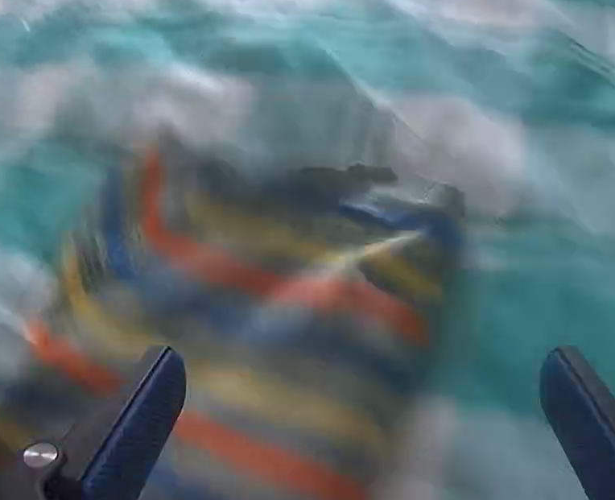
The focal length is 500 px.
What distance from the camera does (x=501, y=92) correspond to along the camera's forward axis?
0.931 ft

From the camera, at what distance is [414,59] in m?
0.312

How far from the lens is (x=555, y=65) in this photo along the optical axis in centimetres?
29.0

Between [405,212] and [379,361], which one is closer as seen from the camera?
[379,361]

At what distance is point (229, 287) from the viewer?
0.801ft

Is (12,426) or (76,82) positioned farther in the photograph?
(76,82)

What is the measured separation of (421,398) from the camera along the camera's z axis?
0.649 ft

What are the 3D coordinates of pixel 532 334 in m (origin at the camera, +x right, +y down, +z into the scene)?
(0.098, 0.039, 0.202)

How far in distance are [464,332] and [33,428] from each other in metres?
0.218

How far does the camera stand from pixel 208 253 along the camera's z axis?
25.7 cm

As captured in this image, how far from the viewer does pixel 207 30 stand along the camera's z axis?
1.228 ft

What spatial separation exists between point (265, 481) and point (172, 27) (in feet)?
1.192

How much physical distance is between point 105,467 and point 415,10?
36.8 centimetres

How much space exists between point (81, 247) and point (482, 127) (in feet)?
0.808

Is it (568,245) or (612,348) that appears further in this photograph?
(568,245)

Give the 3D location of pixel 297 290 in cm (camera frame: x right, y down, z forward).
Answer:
(-0.5, 1.9, 23.5)

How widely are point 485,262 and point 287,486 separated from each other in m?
0.135

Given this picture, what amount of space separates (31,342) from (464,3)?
382 millimetres

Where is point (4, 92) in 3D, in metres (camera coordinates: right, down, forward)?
(-0.302, -0.146, 0.405)

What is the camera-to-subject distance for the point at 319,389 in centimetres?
20.9

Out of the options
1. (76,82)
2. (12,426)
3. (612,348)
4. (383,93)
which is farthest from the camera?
(76,82)

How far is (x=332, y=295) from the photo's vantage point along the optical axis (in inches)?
9.06

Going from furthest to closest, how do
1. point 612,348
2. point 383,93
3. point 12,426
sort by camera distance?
1. point 383,93
2. point 12,426
3. point 612,348
